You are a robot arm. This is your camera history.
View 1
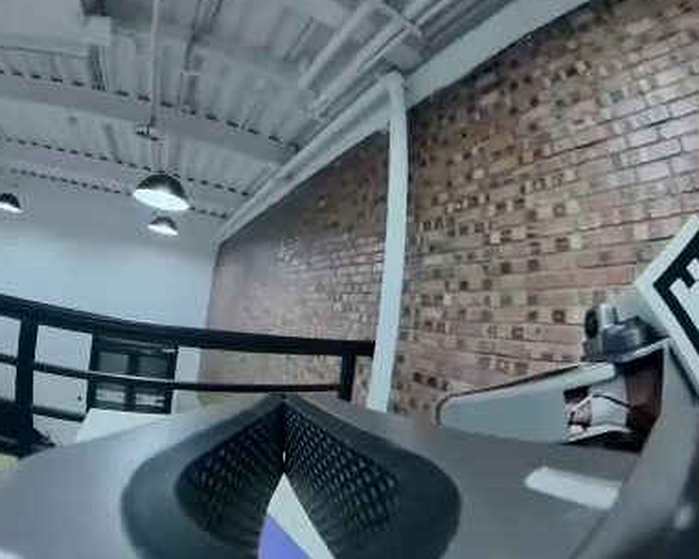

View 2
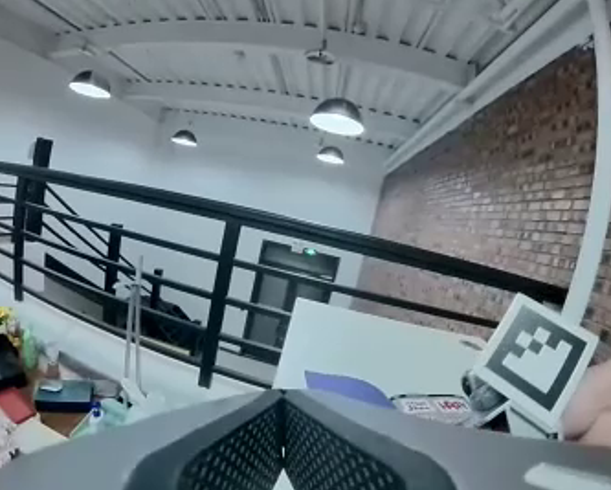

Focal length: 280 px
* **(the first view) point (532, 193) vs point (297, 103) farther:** point (297, 103)
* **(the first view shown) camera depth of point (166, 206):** 2.2 m
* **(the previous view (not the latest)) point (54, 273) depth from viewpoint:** 3.3 m
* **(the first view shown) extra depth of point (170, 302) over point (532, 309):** 3.8 m
